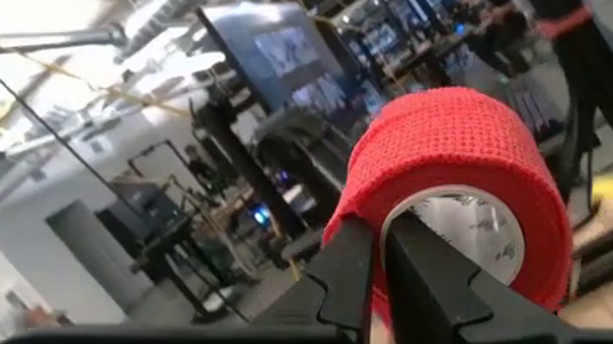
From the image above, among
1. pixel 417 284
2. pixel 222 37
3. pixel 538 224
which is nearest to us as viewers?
pixel 417 284

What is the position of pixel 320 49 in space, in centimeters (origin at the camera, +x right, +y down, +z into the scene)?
(4.6, -38.8, 148.0)

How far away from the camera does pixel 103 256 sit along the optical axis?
488.8 centimetres

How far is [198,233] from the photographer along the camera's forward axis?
14.508ft

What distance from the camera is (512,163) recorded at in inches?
3.71

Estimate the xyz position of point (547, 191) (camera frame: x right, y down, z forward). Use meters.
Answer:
(0.050, 0.004, 0.095)

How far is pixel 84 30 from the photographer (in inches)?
173.44

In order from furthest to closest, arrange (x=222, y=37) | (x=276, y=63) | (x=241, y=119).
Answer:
(x=241, y=119), (x=276, y=63), (x=222, y=37)

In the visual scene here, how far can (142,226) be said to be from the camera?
4.244 metres

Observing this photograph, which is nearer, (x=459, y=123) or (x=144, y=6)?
(x=459, y=123)

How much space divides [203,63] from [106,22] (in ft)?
3.162

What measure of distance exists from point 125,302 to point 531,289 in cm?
526.1

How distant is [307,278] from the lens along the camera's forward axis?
7.1 centimetres

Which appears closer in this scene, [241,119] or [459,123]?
[459,123]

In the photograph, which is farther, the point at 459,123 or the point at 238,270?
the point at 238,270

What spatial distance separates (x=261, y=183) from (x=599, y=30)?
821mm

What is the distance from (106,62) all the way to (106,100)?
1.274 ft

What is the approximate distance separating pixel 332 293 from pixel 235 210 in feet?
15.049

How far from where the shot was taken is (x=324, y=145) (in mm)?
520

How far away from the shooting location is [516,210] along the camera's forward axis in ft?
0.319

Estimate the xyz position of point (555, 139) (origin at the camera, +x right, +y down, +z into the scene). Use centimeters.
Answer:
(47.2, -6.1, 86.8)

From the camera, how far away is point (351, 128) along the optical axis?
1356mm

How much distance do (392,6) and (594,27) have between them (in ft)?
13.707
